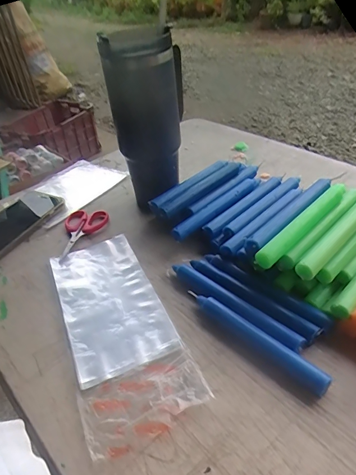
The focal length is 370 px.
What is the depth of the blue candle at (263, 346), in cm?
36.1
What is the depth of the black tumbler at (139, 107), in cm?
52.2
